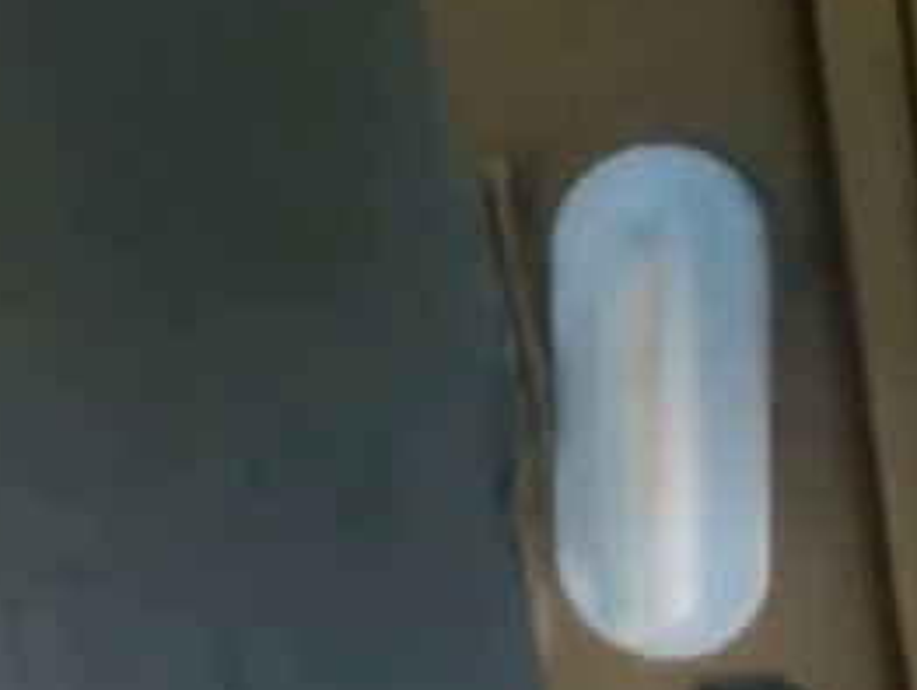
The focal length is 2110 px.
[INFO] breadth of the curved cut-out at pixel (656, 236) (cm): 1.5
[INFO] max dimension of the curved cut-out at pixel (656, 236) (cm): 3.7
[INFO] the curved cut-out at pixel (656, 236) z-depth (cm): 14.9
